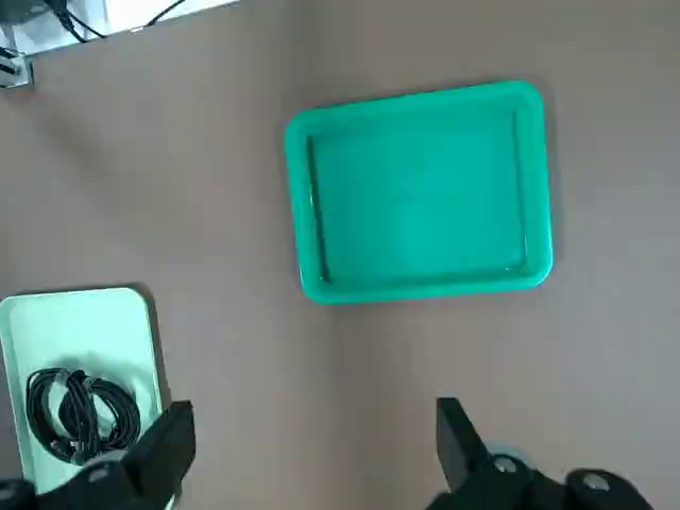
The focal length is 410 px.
Quick one: depth of the green tray at (419, 190)? 57 centimetres.
what is distance between the green tray at (419, 190) and point (274, 480) 50 centimetres.
Between point (496, 380) and point (261, 332), what's the distance? 35 centimetres.
